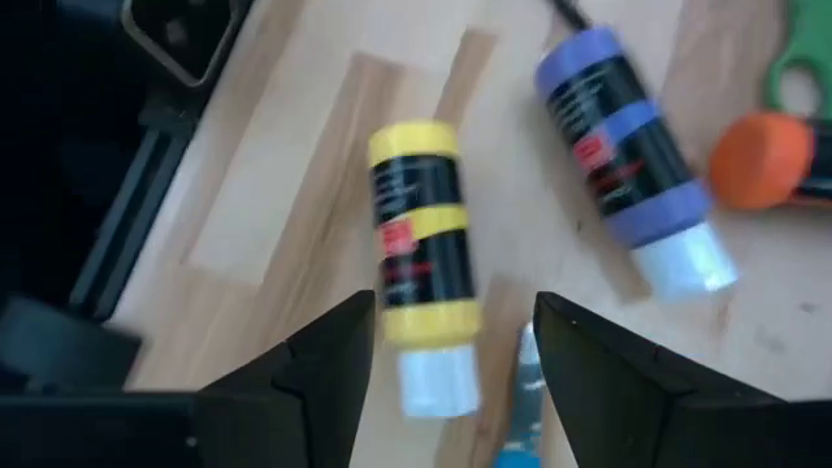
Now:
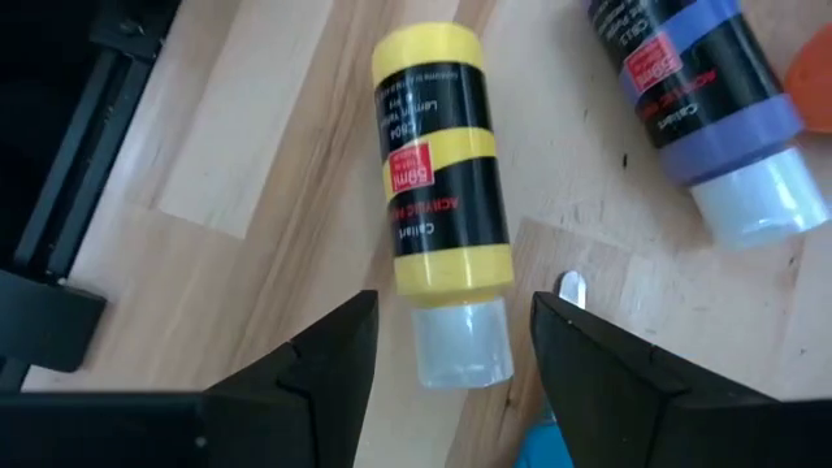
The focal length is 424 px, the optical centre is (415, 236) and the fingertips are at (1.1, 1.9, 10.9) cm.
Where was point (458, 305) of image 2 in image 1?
[435, 349]
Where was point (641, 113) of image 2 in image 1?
[588, 189]
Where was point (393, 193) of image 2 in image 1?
[383, 256]
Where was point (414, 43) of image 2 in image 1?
[401, 138]
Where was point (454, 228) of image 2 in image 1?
[431, 286]
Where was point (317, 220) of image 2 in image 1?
[321, 273]
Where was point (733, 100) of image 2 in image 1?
[656, 185]
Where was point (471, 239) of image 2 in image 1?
[445, 294]
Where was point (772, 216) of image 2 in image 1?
[695, 275]
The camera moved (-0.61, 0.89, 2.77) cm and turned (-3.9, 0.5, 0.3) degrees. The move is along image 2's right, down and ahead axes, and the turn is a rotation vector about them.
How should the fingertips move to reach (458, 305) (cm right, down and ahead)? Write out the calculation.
Same point in image 1: (435, 349)
Lens distortion: small
Corrected for the turn = (435, 349) rotated by (3.9, -0.5, -0.3) degrees = (432, 318)
Disparity in x = 432 − 458 = -26 px
Pixels from centre = 432 − 415 = 17 px
Depth = (focal length × move right − pixels from centre × move ahead) ÷ disparity = (424 × (-0.61) − 17 × 2.77) ÷ (-26) = (-258.64 − 47.09) ÷ (-26) = -305.73 ÷ (-26) = 11.8 cm
Right of the camera = (x − centre x) × depth ÷ focal length = (458 − 415) × 11.8 ÷ 424 = 1.2 cm
Down from the camera = (y − centre y) × depth ÷ focal length = (305 − 236) × 11.8 ÷ 424 = 1.9 cm
Offset = (right, down, depth) − fingertips = (1.2, 1.9, 11.8) − (1.1, 1.9, 10.9) = (0.1, 0.0, 0.9) cm
Between the fingers? maybe
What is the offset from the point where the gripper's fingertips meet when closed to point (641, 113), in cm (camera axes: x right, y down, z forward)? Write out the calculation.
Same point in image 1: (588, 189)
Lens distortion: small
Corrected for the turn = (588, 189) rotated by (3.9, -0.5, -0.3) degrees = (585, 159)
Disparity in x = 585 − 641 = -56 px
Pixels from centre = 585 − 415 = 170 px
Depth = (focal length × move right − pixels from centre × move ahead) ÷ disparity = (424 × (-0.61) − 170 × 2.77) ÷ (-56) = (-258.64 − 470.9) ÷ (-56) = -729.54 ÷ (-56) = 13.0 cm
Right of the camera = (x − centre x) × depth ÷ focal length = (641 − 415) × 13.0 ÷ 424 = 6.9 cm
Down from the camera = (y − centre y) × depth ÷ focal length = (113 − 236) × 13.0 ÷ 424 = -3.8 cm
Offset = (right, down, depth) − fingertips = (6.9, -3.8, 13.0) − (1.1, 1.9, 10.9) = (5.8, -5.7, 2.1) cm
Between the fingers? no
